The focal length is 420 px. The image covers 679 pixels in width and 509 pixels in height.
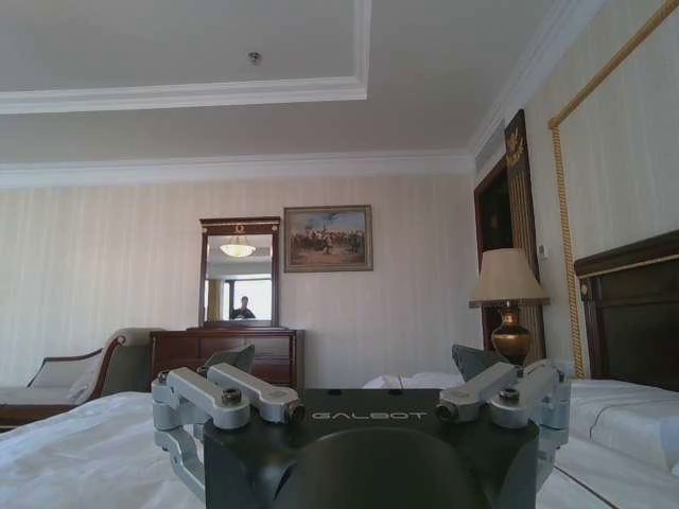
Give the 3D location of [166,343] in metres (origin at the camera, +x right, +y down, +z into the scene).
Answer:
(-1.309, 0.668, 3.211)

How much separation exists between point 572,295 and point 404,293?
1704 millimetres

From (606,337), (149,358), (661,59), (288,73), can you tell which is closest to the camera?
(661,59)

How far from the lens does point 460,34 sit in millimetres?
2291

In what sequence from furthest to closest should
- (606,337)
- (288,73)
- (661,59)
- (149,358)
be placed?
(149,358) > (288,73) > (606,337) > (661,59)

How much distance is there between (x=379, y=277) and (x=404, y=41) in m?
1.932

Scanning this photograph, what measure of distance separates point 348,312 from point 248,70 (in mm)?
2060

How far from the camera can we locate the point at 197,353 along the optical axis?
3178mm

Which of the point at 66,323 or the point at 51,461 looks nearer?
the point at 51,461

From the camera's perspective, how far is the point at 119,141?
11.535ft

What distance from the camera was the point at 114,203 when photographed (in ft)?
12.856

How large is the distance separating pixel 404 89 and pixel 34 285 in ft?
12.122

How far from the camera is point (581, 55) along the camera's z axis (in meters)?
1.937

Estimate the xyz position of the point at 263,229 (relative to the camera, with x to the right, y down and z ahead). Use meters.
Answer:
(-0.642, -0.248, 3.757)

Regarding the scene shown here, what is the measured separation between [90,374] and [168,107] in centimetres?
212.1

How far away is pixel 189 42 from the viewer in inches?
97.81

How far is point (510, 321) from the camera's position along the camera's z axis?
7.509 ft

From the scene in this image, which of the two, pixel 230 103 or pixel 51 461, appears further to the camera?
pixel 230 103

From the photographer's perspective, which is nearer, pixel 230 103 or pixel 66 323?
pixel 230 103

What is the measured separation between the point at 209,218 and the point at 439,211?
2066 millimetres

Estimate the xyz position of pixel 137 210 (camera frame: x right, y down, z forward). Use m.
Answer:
(-1.858, -0.439, 3.896)

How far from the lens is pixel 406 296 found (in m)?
3.631

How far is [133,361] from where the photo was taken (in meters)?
3.198
